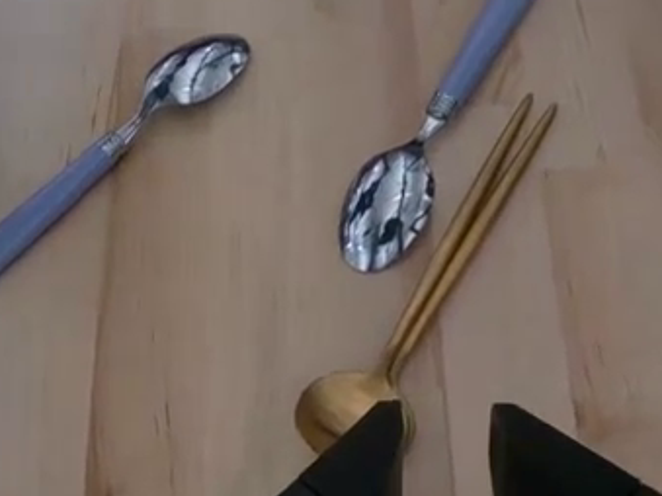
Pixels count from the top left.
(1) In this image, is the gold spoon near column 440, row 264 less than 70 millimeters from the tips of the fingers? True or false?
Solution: False.
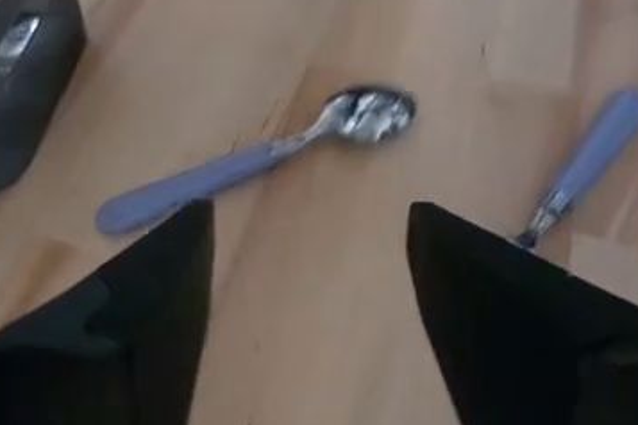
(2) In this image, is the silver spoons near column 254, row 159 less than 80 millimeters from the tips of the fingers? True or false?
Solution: False.
